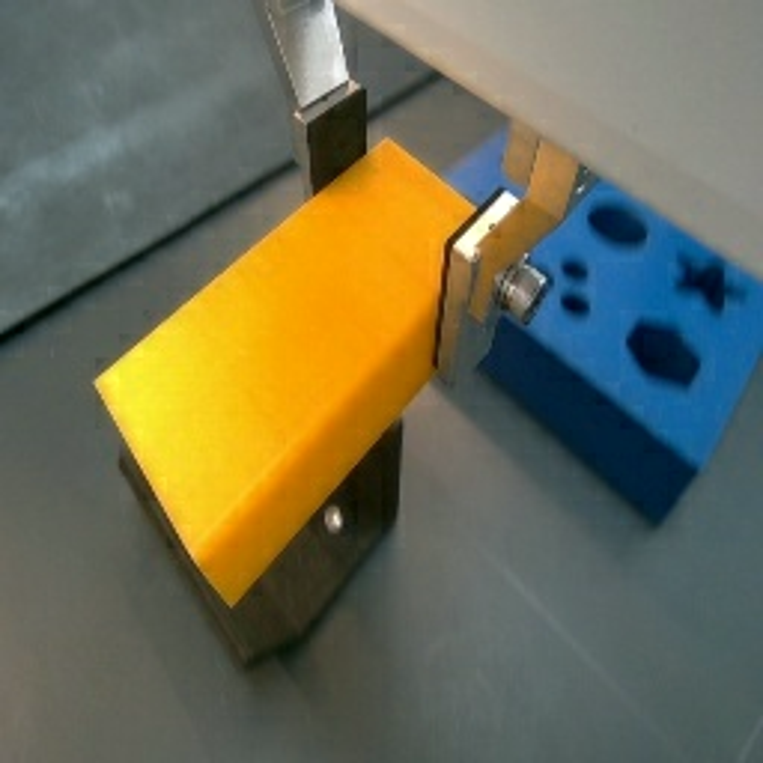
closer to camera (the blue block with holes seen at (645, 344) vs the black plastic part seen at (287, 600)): The black plastic part.
